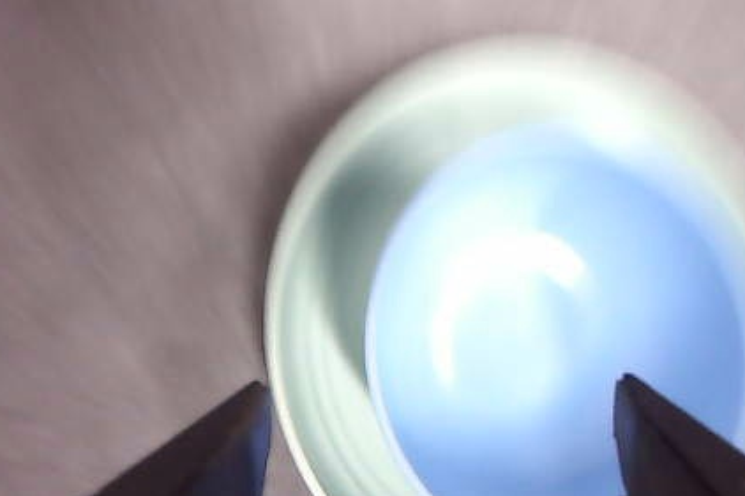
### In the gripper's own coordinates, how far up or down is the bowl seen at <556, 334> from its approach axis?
8.4 centimeters down.

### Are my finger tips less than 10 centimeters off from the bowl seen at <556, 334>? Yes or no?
No.

